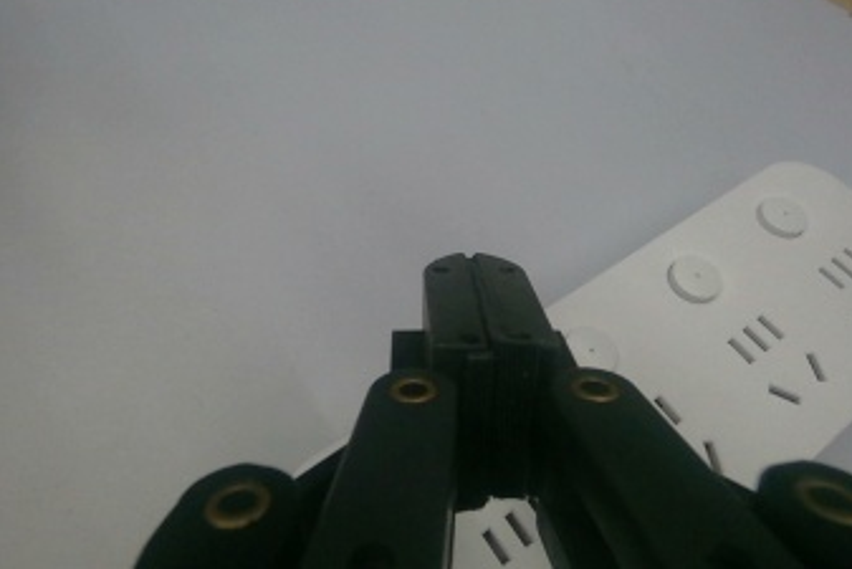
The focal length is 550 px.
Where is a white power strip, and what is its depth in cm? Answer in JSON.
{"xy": [764, 317], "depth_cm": 15.1}
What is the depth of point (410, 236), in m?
0.198
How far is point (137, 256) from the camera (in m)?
0.189
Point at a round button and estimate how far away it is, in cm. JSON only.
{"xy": [693, 276], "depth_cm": 15.5}
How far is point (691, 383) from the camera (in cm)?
13.9
